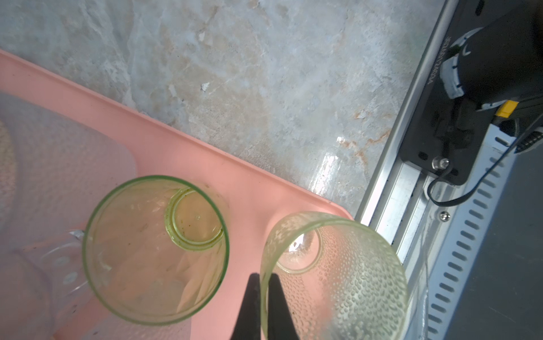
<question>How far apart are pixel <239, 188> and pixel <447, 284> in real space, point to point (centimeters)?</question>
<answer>23.4 centimeters.</answer>
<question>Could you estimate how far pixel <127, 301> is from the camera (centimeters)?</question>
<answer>10.2 centimeters.</answer>
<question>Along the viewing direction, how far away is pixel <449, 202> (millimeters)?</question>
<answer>184 millimeters.</answer>
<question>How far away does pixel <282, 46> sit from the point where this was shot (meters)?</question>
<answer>0.183 meters.</answer>
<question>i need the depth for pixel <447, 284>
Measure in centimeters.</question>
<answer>19.7 centimeters.</answer>
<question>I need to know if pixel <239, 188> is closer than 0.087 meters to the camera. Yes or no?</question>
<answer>No.</answer>
